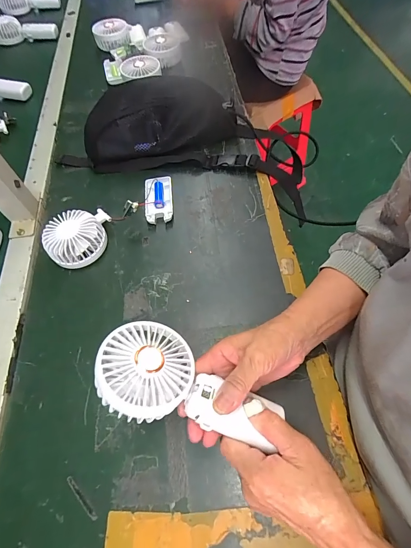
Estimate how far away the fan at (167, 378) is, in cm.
27.4
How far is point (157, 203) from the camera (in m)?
0.48
